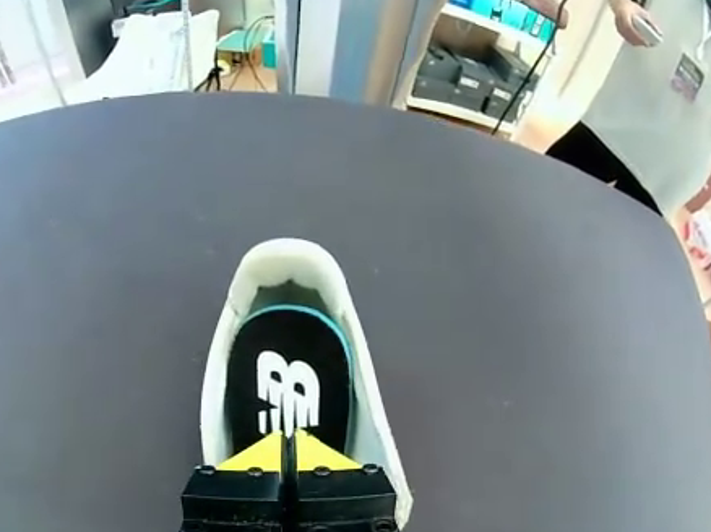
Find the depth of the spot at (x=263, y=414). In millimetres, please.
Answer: 145 millimetres, roughly.
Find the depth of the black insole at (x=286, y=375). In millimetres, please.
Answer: 148 millimetres, roughly.
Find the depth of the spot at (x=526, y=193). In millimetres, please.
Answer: 399 millimetres, roughly.
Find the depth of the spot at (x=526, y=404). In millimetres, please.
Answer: 248 millimetres, roughly.
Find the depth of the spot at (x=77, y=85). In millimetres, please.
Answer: 866 millimetres, roughly.
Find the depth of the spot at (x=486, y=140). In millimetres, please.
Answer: 443 millimetres, roughly.
